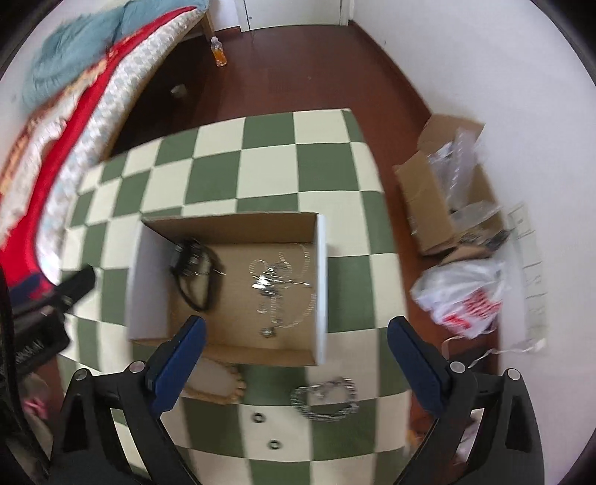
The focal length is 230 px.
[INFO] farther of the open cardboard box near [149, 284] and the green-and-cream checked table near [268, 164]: the green-and-cream checked table
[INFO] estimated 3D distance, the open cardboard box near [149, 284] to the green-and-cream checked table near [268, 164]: 207 millimeters
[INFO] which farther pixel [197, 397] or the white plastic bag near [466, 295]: the white plastic bag near [466, 295]
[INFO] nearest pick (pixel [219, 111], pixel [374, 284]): pixel [374, 284]
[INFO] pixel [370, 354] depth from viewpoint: 220 millimeters
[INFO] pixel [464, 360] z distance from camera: 577 millimeters
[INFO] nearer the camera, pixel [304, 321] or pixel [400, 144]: pixel [304, 321]
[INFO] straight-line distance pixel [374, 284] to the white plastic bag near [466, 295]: 464 millimeters
